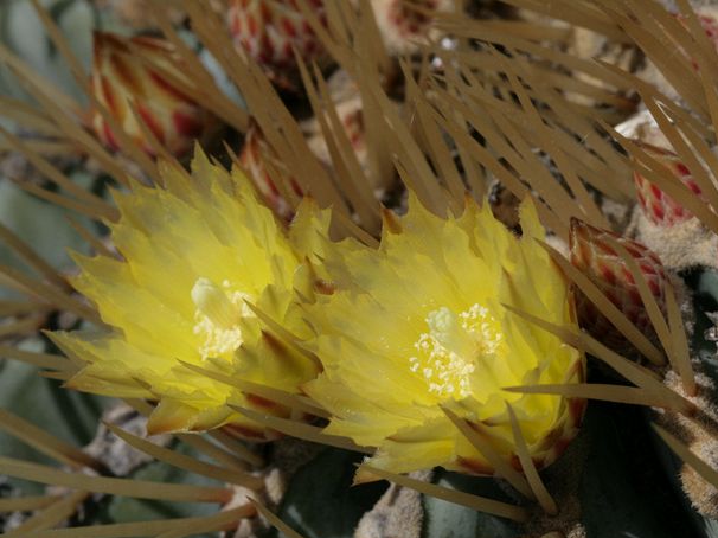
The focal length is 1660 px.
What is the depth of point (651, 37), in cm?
21.8
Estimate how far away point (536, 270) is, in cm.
19.8
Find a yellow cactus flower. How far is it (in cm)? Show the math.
Location: (194, 301)
Endpoints: (149, 431), (239, 173)
Size in the image = √((239 - 149)² + (431 - 173)²) = 273 px
Real size ≈ 3.6 cm
Depth = focal length × real size / size in the image = 1660 × 3.6 / 273 = 21.9 cm
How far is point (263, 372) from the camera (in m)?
0.208
